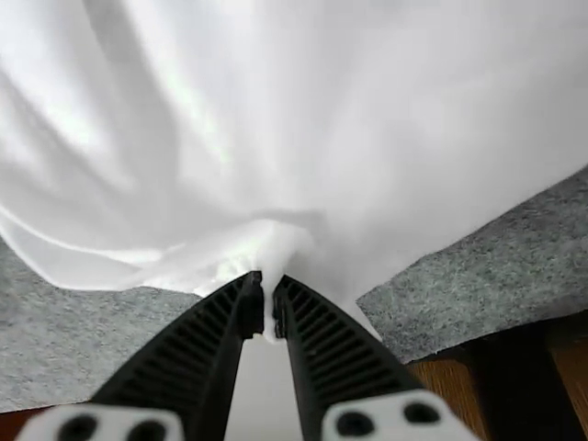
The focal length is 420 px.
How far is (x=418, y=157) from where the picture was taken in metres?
0.149

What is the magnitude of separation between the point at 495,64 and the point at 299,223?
0.085 meters

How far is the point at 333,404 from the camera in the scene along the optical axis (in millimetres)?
80

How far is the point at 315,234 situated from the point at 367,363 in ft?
0.270

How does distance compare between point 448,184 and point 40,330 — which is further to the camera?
point 40,330

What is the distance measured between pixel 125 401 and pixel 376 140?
0.109 meters

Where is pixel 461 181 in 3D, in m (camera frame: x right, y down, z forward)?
(0.066, -0.013, 0.155)

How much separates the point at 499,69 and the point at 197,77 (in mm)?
95

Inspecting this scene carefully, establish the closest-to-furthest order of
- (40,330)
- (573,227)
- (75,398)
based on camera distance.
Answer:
(573,227)
(40,330)
(75,398)

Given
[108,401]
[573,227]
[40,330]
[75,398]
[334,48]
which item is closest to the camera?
[108,401]

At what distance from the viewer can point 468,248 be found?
0.184 metres

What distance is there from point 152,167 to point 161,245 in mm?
39

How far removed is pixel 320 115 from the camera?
0.140 meters

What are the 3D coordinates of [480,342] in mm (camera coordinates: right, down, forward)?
(104, 67, 222)

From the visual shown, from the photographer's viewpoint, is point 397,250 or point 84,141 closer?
point 84,141

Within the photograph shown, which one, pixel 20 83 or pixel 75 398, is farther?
pixel 75 398

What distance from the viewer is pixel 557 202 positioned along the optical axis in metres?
0.165

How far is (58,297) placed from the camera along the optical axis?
21.8 centimetres

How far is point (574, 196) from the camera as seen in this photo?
0.533 feet

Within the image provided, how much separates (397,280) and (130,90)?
142 millimetres

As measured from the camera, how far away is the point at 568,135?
142mm

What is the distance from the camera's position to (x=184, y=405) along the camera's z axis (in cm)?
7.9

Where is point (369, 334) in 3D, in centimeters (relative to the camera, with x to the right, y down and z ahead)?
(2.1, 2.8, 9.9)
